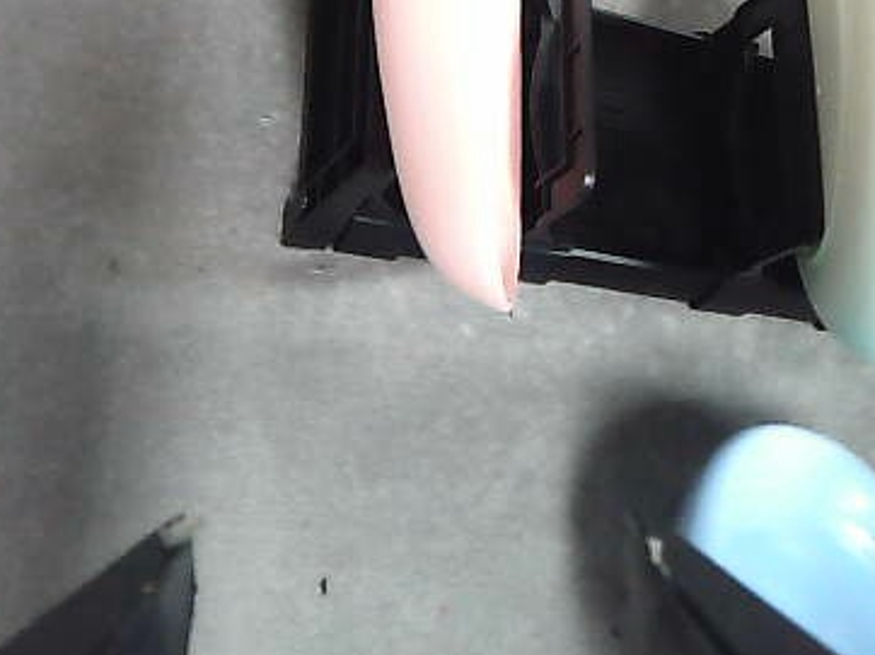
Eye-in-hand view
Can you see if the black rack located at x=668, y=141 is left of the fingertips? no
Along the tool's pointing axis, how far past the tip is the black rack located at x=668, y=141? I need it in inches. 13.5in
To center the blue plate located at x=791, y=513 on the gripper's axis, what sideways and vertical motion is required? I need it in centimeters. right: 13.8cm; down: 14.8cm
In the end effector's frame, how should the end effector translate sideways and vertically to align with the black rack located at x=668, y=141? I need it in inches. right: 4.2in; down: 1.3in
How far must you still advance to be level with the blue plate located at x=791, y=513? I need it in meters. 0.243m
